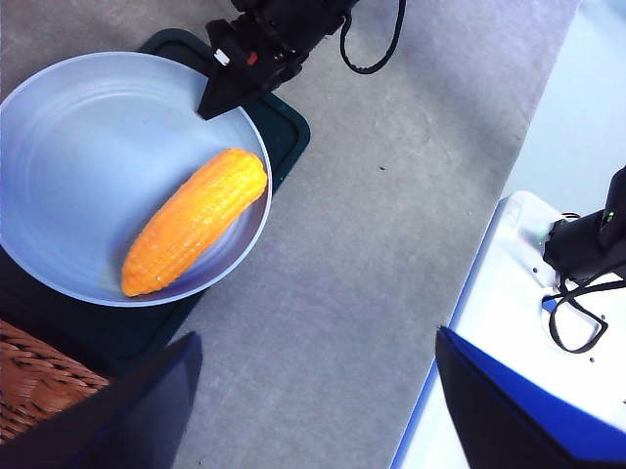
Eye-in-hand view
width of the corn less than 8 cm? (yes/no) yes
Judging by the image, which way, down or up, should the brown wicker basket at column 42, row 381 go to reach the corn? up
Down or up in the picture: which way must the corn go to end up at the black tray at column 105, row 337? down
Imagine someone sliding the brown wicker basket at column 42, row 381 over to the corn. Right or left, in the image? right
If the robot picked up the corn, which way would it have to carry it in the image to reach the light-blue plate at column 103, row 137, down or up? up
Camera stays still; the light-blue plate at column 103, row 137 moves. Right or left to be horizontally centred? right
